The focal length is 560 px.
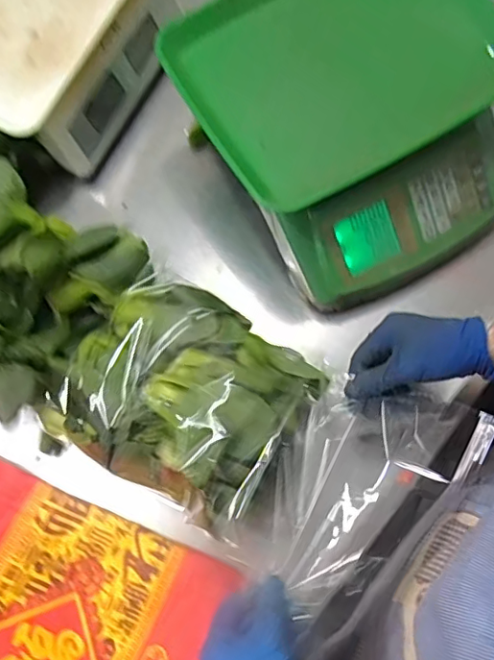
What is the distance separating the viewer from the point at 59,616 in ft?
1.559

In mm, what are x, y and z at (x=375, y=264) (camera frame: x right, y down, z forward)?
(127, -57, 547)

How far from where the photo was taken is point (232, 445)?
0.428 metres

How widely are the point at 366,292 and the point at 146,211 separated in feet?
0.813

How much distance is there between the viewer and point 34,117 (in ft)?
1.838

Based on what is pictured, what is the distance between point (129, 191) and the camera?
0.651m

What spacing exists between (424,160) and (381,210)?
5.9 cm

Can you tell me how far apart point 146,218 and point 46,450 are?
25.7 centimetres

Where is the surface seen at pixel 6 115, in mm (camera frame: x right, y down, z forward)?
(-213, -184, 564)

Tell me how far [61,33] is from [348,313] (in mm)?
381

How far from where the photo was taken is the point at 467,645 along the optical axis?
0.229 metres

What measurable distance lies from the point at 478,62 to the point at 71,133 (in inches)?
15.69

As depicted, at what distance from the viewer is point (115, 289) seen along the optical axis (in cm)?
55.2

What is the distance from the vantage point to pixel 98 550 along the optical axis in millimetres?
496

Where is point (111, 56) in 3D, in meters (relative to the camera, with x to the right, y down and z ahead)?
(-0.130, -0.262, 0.623)

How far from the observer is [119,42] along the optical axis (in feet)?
2.055

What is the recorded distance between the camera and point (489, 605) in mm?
235

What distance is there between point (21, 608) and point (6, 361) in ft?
0.711
